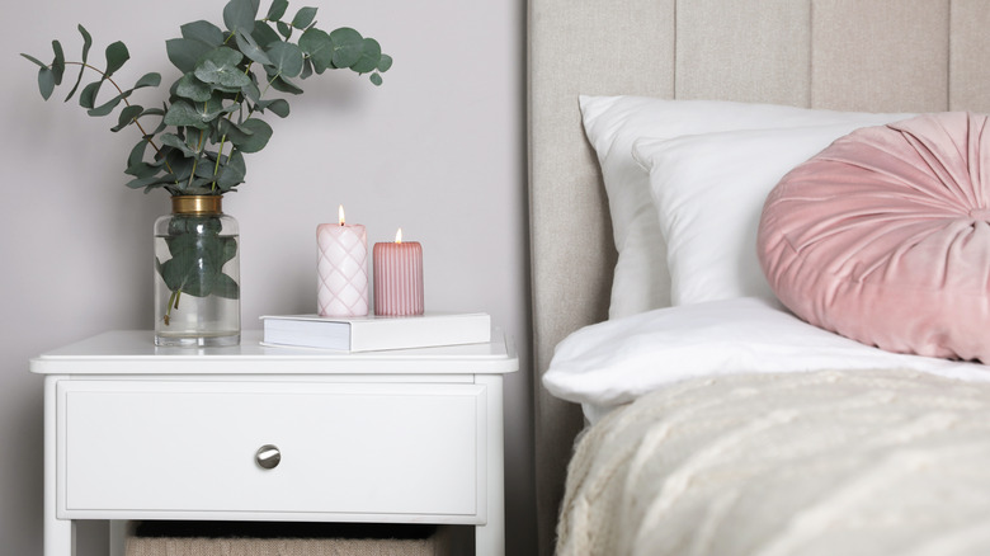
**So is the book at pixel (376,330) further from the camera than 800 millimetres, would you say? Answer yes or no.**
Yes.

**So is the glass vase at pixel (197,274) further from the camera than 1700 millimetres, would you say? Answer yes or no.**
No.

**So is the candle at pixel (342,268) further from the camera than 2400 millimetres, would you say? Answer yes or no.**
No.

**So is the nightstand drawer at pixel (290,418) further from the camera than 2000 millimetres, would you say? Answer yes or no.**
No.

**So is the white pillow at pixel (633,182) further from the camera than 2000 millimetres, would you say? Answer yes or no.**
No.

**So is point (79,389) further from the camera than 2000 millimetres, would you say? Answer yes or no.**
No.

